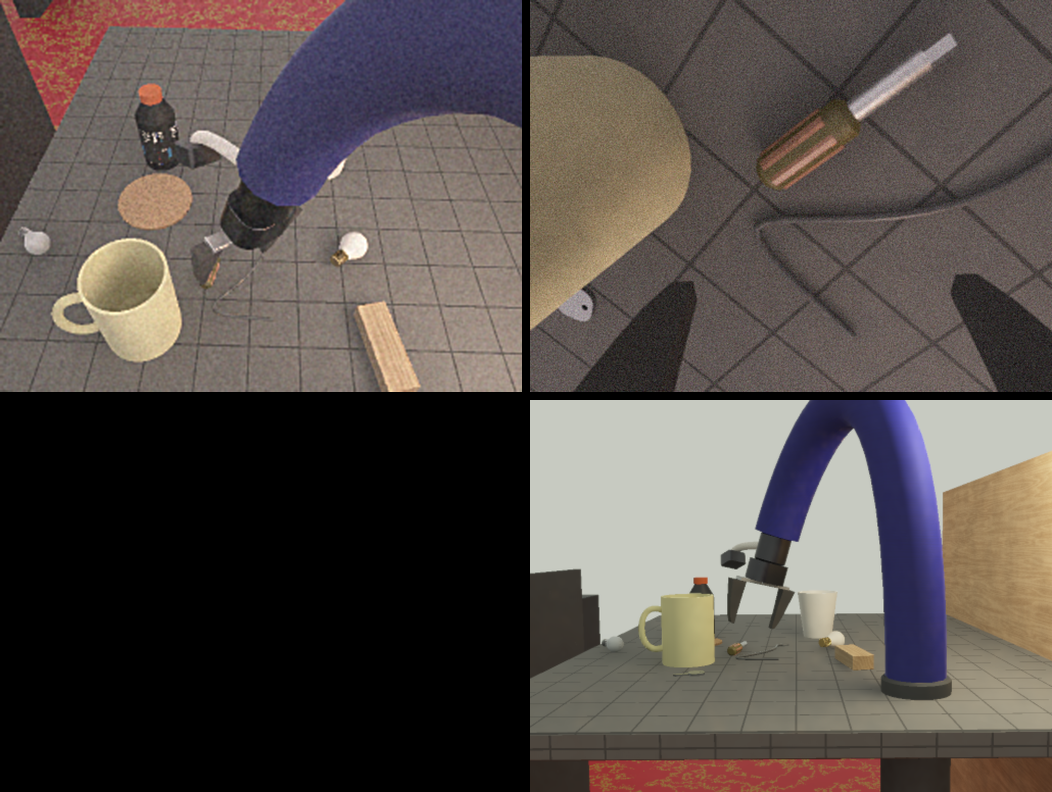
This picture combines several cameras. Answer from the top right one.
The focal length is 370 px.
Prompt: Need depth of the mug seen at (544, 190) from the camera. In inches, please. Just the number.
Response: 3.8

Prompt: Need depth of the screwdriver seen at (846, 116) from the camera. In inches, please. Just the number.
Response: 5.3

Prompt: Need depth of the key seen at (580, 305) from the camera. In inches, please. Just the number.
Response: 8.4

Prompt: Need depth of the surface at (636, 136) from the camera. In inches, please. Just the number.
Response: 5.3

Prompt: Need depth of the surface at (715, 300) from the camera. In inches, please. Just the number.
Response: 7.8

